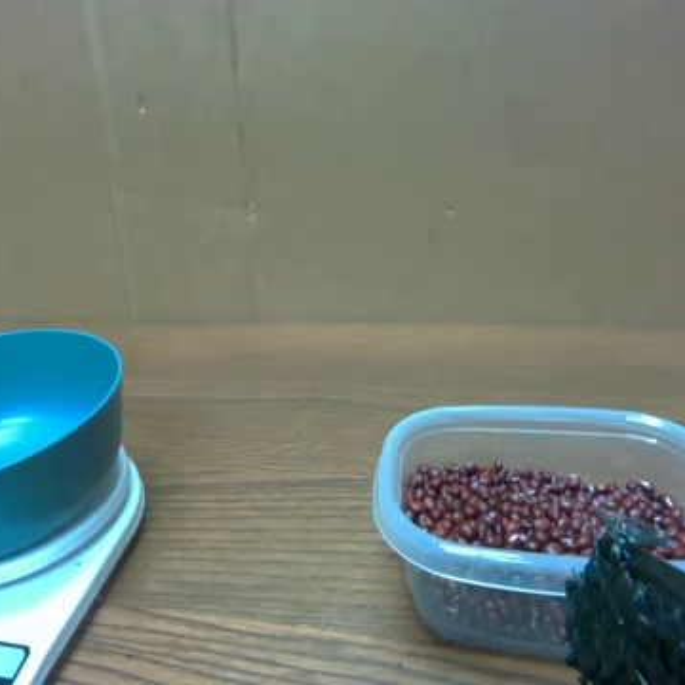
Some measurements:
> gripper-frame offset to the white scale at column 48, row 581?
Left by 123 mm / down by 171 mm / forward by 162 mm.
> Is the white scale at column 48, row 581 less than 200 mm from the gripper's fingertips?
No.
